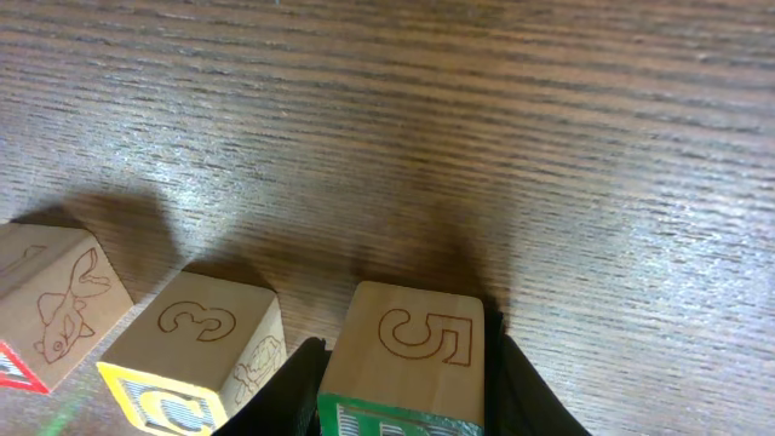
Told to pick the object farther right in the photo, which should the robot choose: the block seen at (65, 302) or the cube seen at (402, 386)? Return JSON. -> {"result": "the cube"}
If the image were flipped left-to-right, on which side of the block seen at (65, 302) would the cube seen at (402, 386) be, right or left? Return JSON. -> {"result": "left"}
